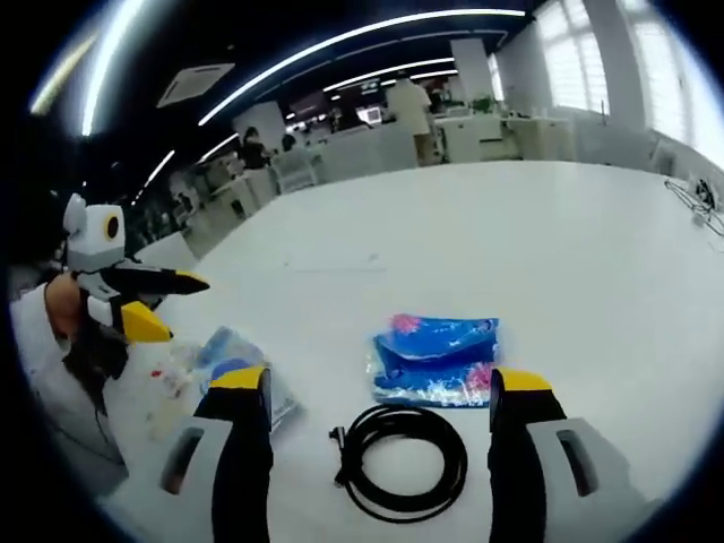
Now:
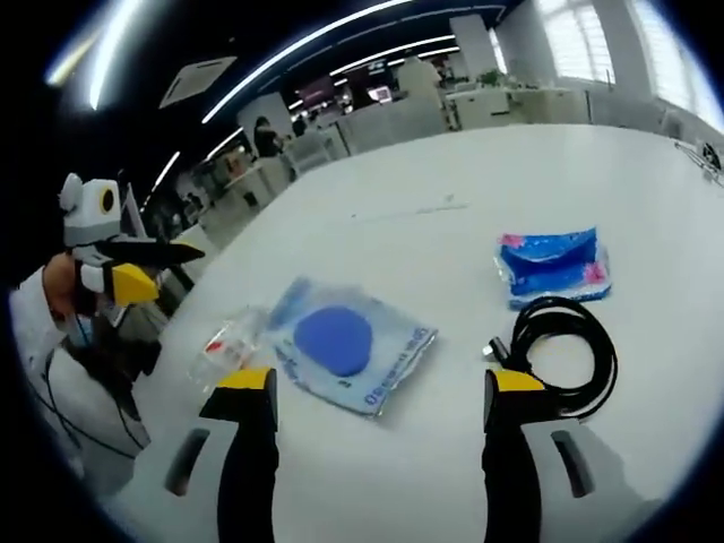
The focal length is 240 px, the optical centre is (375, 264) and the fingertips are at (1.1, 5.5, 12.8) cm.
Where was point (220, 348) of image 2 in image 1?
[160, 376]
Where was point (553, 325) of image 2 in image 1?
[404, 429]
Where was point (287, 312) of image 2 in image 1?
[210, 356]
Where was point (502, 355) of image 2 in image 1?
[341, 444]
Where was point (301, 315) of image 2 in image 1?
[219, 360]
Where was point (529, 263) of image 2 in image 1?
[403, 359]
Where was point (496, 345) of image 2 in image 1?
[338, 434]
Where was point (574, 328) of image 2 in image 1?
[427, 435]
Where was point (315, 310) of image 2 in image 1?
[228, 359]
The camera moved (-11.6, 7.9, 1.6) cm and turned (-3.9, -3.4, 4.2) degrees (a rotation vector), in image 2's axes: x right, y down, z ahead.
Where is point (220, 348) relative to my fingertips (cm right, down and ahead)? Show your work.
Same point in image 1: (160, 376)
Lens distortion: too large to triangulate
Depth by eye ≈ 24.4 cm
Right of the camera ≈ -19.7 cm
Down from the camera ≈ 10.7 cm
Offset = (right, down, depth) - fingertips = (-19.7, 10.7, 24.4) - (1.1, 5.5, 12.8) = (-20.8, 5.2, 11.6) cm
Would the fingertips close on that exact spot? no
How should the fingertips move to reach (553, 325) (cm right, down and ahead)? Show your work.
Same point in image 1: (404, 429)
Lens distortion: too large to triangulate
Depth by eye ≈ 16.9 cm
Right of the camera ≈ 16.3 cm
Down from the camera ≈ 5.5 cm
Offset = (right, down, depth) - fingertips = (16.3, 5.5, 16.9) - (1.1, 5.5, 12.8) = (15.2, 0.0, 4.1) cm
Would the fingertips close on that exact spot? no
